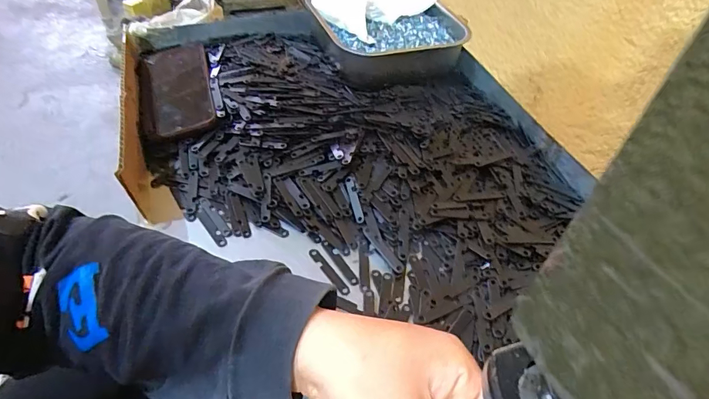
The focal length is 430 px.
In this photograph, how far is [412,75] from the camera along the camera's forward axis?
0.53 meters

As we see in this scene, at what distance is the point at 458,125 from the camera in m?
0.47

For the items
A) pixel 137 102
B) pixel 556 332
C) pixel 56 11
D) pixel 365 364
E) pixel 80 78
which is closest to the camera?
pixel 556 332

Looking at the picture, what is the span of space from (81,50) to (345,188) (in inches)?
86.27

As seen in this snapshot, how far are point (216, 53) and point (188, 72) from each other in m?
0.04

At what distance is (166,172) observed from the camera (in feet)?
1.39

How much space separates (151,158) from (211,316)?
0.25m

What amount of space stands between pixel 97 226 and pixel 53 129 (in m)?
1.80

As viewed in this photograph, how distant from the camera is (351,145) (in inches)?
17.09

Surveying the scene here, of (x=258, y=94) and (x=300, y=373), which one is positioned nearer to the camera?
(x=300, y=373)

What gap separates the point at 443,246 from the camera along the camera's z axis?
14.77 inches

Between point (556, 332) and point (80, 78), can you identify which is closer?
point (556, 332)

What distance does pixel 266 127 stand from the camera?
0.45 metres

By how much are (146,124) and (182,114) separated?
3.7cm

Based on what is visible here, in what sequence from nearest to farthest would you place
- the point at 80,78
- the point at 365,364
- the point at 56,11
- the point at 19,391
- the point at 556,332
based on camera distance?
the point at 556,332 < the point at 365,364 < the point at 19,391 < the point at 80,78 < the point at 56,11

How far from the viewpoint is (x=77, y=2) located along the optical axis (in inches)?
92.71

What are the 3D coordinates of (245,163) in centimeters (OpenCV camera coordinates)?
(-10.7, -3.5, 42.4)

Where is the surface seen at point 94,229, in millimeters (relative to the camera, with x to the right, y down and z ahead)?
(-167, 19, 279)

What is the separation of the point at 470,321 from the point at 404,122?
21.9 cm

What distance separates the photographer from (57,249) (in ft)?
0.87

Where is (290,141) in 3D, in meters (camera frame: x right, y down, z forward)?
(-0.065, -0.059, 0.440)

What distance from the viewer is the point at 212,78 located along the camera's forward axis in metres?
0.48

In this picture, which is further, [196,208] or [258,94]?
[258,94]
